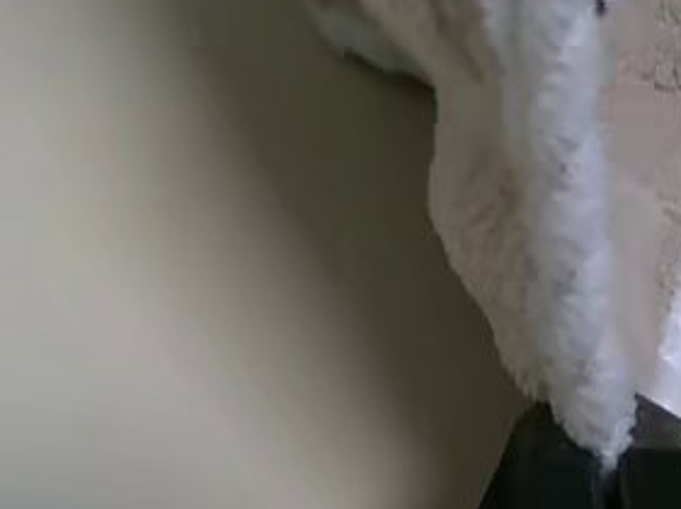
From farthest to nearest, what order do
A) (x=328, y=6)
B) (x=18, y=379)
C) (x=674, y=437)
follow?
(x=328, y=6), (x=18, y=379), (x=674, y=437)

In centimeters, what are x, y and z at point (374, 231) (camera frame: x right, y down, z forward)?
(0.6, -0.4, 16.4)

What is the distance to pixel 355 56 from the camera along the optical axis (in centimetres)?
19.3

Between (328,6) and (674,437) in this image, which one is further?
(328,6)

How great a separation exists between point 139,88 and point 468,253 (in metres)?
0.08

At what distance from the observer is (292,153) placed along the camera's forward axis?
0.17 metres

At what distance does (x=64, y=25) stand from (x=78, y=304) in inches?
2.58

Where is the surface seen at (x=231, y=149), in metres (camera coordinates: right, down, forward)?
(-0.018, -0.018, 0.170)

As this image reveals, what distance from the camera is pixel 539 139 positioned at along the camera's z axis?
0.11 m

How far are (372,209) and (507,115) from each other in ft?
0.19

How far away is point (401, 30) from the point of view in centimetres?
13.3

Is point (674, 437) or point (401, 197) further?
point (401, 197)

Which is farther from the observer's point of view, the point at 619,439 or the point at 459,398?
the point at 459,398

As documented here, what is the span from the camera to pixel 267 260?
15.4cm

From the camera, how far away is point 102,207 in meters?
0.15

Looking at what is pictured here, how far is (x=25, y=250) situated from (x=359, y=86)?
2.88 inches

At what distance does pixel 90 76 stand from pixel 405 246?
0.204ft

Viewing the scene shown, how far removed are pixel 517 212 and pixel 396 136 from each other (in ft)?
0.24

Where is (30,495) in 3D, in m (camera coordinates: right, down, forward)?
(-0.037, 0.029, 0.120)

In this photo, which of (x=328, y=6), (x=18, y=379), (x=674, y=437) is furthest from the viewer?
(x=328, y=6)

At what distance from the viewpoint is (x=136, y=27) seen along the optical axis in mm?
188

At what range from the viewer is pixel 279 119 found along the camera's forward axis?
178mm

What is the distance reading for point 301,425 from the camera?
0.13 meters
